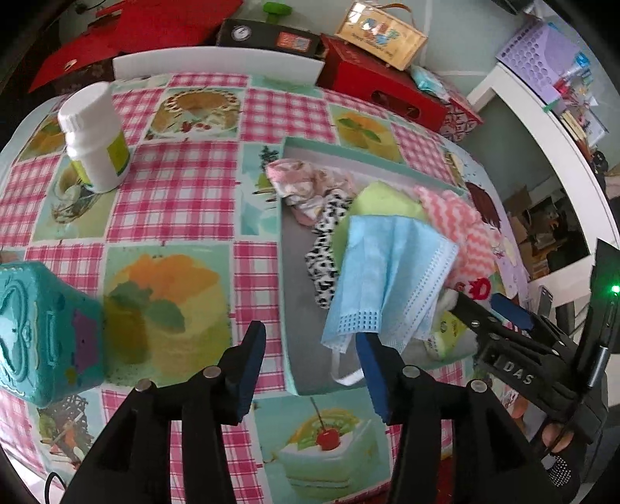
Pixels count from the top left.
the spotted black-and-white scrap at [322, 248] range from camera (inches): 6.7
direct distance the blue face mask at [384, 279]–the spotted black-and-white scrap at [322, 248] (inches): 2.2
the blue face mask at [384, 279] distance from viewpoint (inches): 5.1
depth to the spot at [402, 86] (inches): 15.7
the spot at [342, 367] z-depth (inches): 7.2
